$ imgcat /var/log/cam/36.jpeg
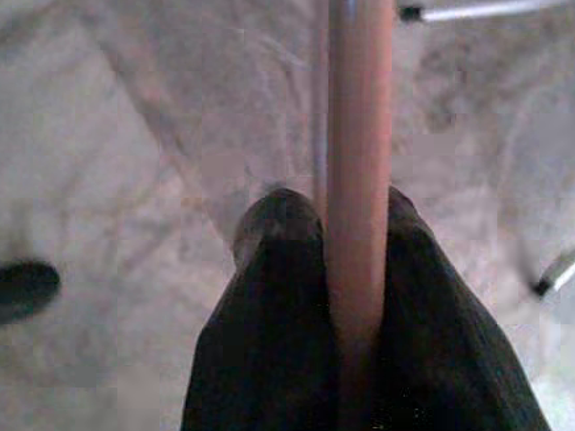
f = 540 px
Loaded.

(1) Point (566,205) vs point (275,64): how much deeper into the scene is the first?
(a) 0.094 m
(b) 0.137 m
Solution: (b)
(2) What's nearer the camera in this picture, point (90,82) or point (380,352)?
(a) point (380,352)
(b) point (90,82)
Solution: (a)
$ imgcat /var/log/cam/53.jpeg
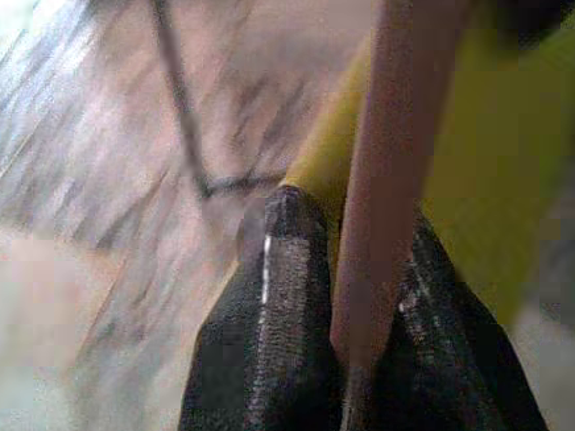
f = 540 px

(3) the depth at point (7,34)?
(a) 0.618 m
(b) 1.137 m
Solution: (b)
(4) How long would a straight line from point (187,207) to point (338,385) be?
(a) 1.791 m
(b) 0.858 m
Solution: (b)
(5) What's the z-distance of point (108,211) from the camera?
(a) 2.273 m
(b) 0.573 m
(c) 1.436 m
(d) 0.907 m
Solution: (d)
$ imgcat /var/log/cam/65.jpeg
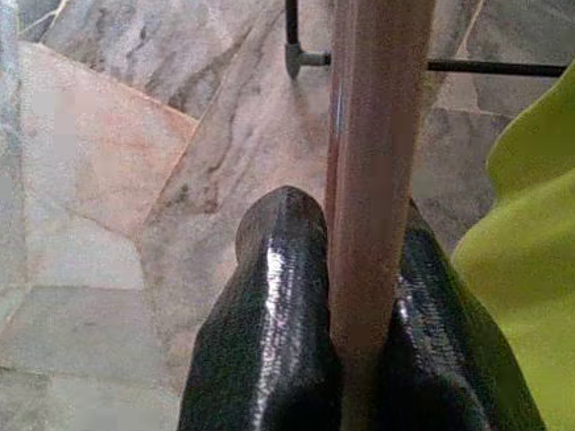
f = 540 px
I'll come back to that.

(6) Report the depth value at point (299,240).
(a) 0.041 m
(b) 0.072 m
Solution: (b)
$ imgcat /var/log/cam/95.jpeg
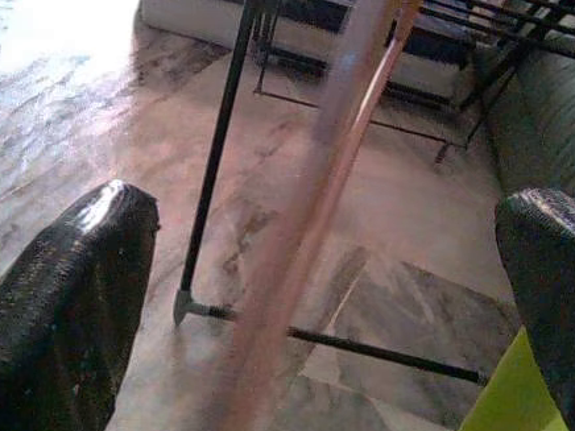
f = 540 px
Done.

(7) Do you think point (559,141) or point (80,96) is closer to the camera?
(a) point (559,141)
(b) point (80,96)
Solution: (a)
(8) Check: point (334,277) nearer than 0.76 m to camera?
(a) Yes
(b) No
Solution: (b)
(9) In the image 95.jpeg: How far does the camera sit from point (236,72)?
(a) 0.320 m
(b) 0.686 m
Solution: (b)
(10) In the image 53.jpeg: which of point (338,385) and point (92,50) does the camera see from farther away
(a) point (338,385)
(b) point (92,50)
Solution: (b)
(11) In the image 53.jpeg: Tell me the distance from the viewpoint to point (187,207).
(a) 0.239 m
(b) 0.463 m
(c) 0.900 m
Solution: (c)
